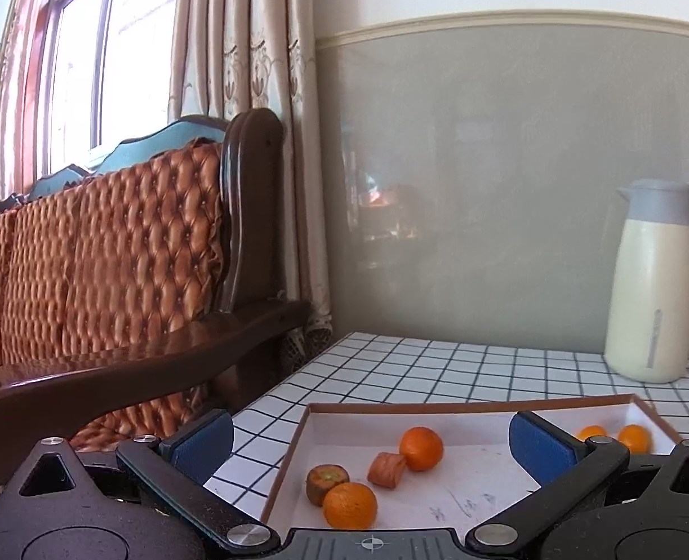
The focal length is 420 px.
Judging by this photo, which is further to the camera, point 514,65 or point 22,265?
point 22,265

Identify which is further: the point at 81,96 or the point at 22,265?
the point at 81,96

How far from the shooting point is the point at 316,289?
0.78 metres

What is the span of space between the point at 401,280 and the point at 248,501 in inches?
20.20

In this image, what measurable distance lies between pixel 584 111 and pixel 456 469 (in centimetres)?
58.1

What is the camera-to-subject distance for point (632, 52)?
50.6cm

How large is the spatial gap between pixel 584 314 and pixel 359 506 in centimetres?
53.3

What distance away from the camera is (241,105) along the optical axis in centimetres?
74.6

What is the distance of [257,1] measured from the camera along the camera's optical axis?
70.3cm

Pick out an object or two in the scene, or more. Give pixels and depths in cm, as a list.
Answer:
- grey lid [659,203]: 43.3 cm
- brown kiwi-like fruit [324,482]: 30.2 cm

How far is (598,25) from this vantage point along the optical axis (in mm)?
522

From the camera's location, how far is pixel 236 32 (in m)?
0.72

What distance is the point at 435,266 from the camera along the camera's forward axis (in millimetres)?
725

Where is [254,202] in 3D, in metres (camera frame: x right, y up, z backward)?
(-0.151, 0.130, -0.689)

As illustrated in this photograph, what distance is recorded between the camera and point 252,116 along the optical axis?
0.67m

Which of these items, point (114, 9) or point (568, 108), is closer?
point (568, 108)

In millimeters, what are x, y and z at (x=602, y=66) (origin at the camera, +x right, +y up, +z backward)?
(416, 366, -537)

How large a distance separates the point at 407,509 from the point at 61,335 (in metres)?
0.92
